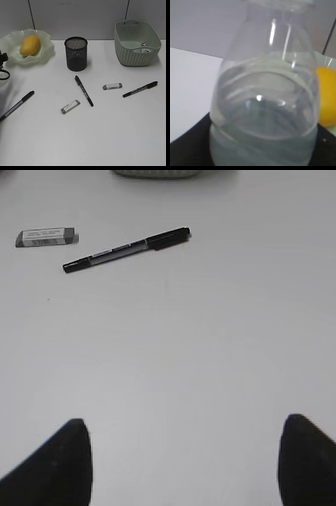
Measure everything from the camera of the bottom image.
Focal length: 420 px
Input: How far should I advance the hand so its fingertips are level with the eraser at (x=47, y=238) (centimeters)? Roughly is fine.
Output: 37
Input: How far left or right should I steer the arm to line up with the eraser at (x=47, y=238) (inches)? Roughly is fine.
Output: 6 left
